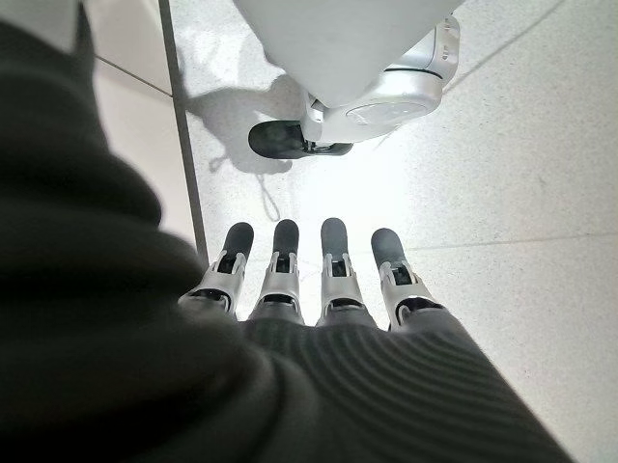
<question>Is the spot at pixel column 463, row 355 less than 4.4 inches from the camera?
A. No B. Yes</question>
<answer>B.</answer>
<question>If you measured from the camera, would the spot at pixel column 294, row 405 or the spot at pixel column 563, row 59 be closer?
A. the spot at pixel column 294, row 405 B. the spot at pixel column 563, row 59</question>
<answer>A.</answer>
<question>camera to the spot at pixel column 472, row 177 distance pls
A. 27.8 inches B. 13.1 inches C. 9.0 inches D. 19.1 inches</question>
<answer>D.</answer>
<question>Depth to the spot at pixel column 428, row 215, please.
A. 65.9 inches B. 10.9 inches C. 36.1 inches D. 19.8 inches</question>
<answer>D.</answer>
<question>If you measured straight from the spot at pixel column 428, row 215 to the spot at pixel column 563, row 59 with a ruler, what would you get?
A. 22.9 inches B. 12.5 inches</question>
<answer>B.</answer>
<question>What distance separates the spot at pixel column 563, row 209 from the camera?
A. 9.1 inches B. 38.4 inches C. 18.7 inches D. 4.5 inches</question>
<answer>C.</answer>
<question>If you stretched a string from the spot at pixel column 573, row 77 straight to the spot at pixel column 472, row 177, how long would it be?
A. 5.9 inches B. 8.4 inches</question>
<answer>B.</answer>
